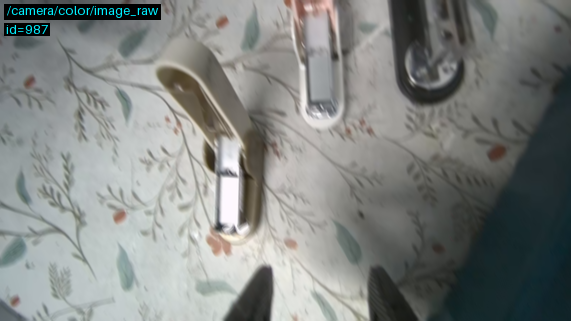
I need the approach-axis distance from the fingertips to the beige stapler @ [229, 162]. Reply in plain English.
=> Estimated 0.060 m.
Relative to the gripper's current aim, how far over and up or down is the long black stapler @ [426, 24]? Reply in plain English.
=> Just 0.055 m to the right and 0.082 m up.
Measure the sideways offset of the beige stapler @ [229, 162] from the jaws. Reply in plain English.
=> From here, 0.051 m to the left.
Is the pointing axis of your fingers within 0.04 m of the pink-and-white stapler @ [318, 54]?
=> Nope
